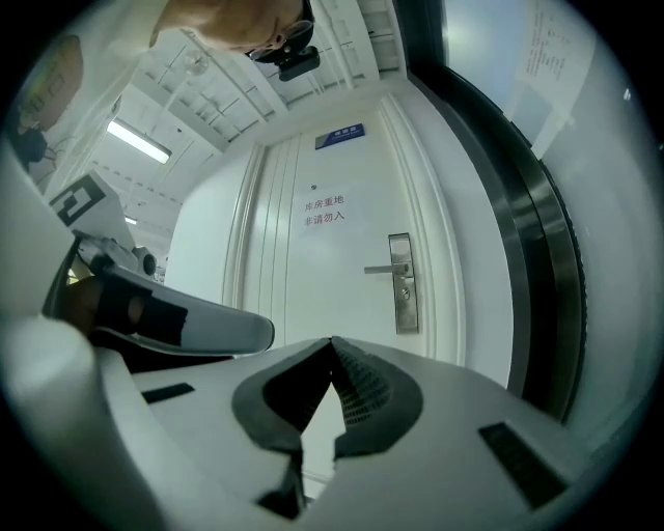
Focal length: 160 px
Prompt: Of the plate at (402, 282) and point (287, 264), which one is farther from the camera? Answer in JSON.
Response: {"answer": "point (287, 264)"}

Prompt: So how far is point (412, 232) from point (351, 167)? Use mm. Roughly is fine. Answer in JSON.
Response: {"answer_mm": 432}

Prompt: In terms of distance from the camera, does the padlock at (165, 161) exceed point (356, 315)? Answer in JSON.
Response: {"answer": null}

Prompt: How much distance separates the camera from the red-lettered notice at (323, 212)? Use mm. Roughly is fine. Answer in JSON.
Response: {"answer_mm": 665}

